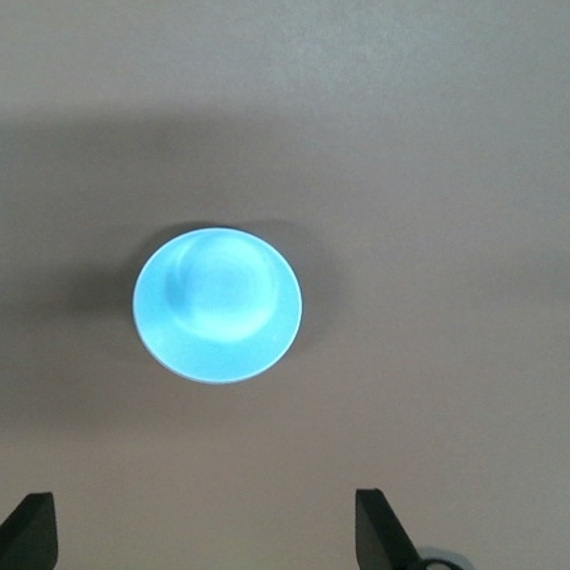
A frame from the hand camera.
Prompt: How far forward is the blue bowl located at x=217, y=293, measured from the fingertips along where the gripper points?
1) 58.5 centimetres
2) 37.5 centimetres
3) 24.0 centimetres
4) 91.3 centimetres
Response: 3) 24.0 centimetres

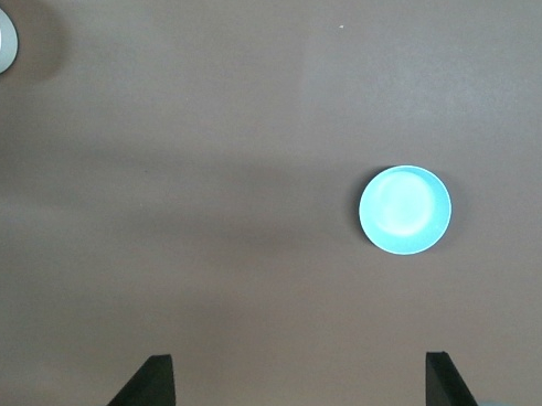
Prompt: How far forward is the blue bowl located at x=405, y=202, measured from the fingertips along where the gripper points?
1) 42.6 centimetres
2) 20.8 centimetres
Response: 1) 42.6 centimetres

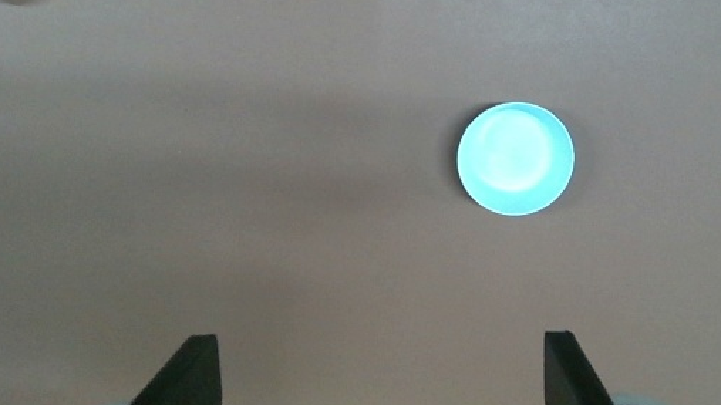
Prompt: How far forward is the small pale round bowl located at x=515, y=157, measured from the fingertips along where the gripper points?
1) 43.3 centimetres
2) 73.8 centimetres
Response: 1) 43.3 centimetres

